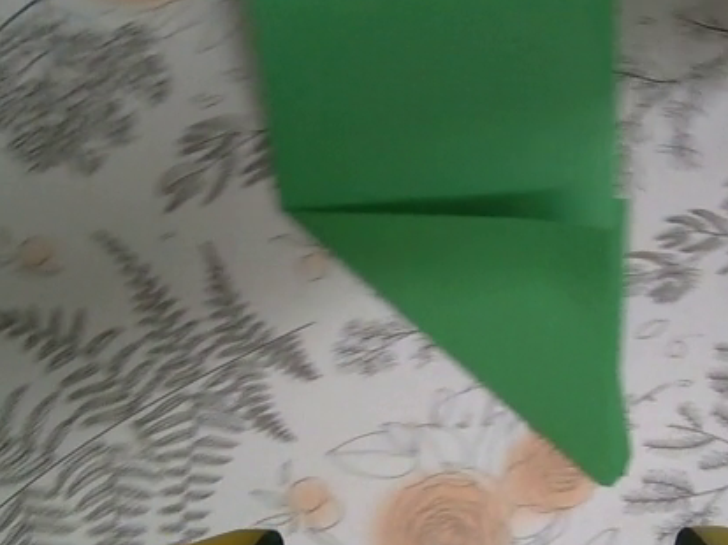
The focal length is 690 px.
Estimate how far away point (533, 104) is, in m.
0.180
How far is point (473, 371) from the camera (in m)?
0.208
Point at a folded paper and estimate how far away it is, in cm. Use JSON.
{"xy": [461, 116], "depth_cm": 18.2}
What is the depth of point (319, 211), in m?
0.194
